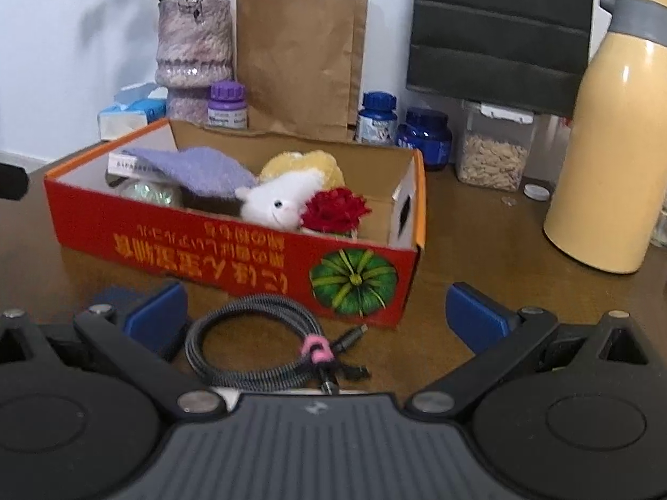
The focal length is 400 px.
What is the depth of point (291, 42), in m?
0.579
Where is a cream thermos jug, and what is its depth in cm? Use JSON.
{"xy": [631, 107], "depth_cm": 29.5}
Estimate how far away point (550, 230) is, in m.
0.407
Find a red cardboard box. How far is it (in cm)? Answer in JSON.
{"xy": [359, 279], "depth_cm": 25.9}
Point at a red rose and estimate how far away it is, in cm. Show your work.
Position in the image: (336, 211)
Edges: (305, 210), (369, 210)
Span in pixels = 369 - 305 = 64 px
Real span ≈ 5.6 cm
Distance from the camera = focal length * real span / span in pixels = 400 * 5.6 / 64 = 35.0 cm
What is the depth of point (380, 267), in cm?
25.2
